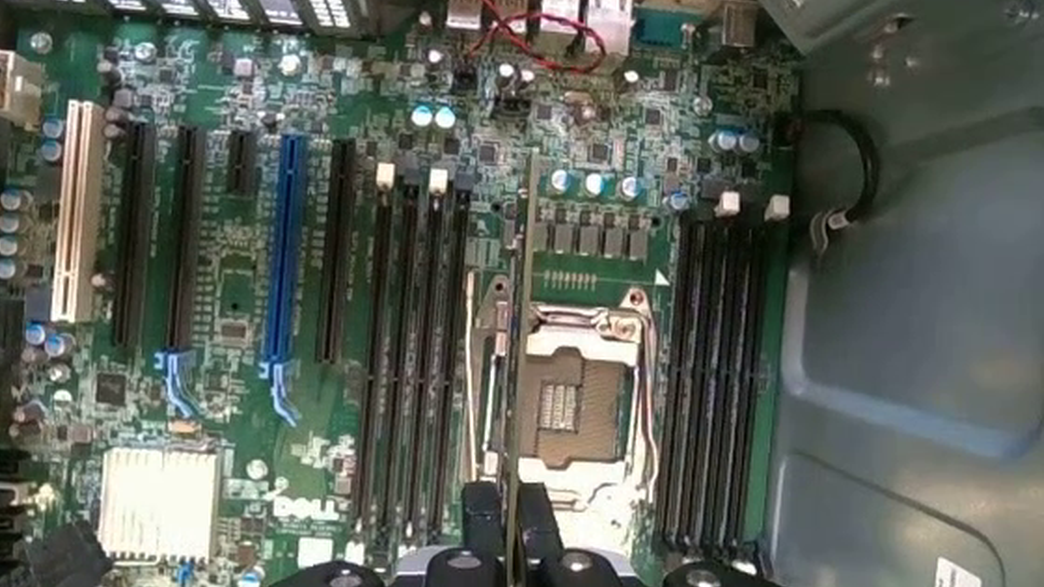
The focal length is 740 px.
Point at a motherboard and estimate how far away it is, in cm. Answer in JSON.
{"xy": [332, 280], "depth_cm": 28.8}
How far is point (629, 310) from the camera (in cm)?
29.9
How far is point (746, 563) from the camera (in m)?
0.29
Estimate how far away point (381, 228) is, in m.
0.29
